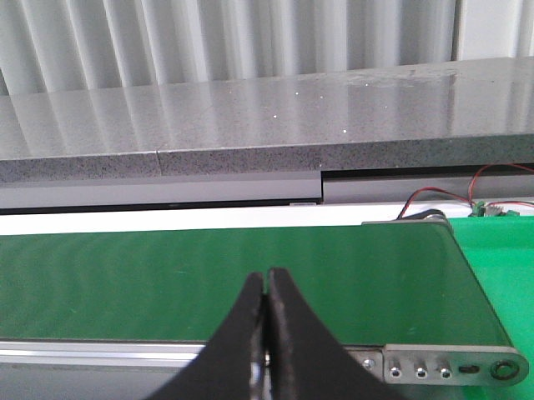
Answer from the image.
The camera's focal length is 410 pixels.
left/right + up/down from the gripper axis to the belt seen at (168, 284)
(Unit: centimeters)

Move 8.2 cm left and 11.7 cm down.

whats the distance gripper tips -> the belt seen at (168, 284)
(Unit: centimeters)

About 23.5 cm straight-line.

